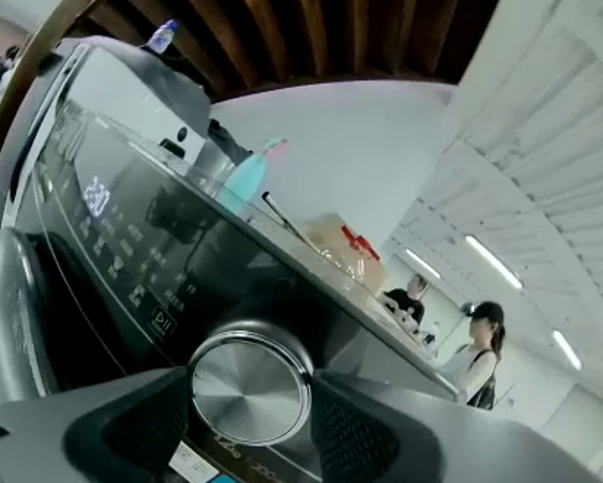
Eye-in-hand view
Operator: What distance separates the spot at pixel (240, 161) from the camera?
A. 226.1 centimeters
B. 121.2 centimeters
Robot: B
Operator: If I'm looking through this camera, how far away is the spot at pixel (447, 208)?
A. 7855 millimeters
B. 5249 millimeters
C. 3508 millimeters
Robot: C
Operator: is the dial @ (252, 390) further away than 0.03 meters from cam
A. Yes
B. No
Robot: A
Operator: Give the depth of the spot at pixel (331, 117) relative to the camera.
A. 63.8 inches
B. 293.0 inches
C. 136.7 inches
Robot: A
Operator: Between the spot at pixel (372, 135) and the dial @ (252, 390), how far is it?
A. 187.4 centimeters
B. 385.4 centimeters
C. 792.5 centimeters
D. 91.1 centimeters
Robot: A
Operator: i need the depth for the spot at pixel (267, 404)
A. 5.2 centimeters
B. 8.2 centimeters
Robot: B
